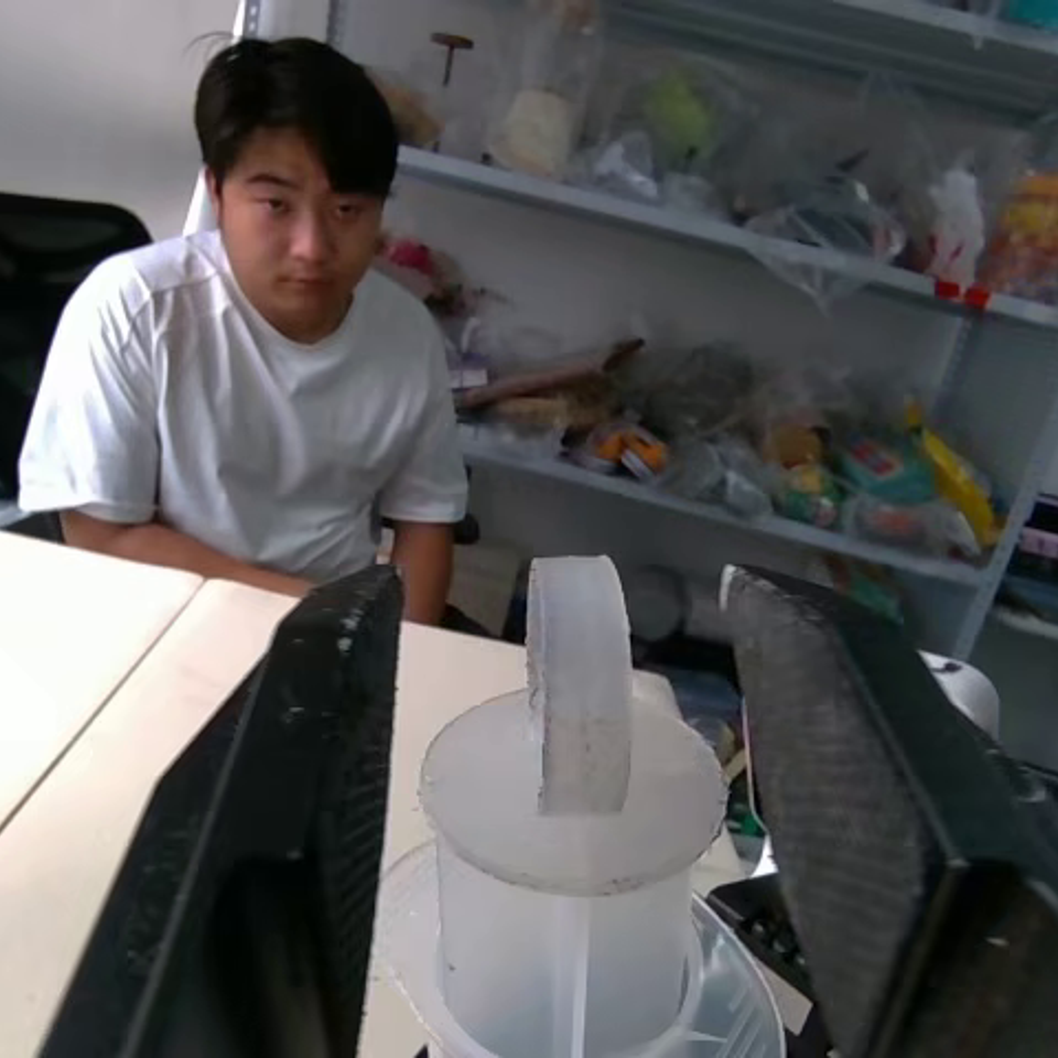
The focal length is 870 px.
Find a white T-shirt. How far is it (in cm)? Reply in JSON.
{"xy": [267, 446], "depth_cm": 93.6}
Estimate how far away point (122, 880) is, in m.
0.066
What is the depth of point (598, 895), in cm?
9.3
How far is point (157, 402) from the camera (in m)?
0.895
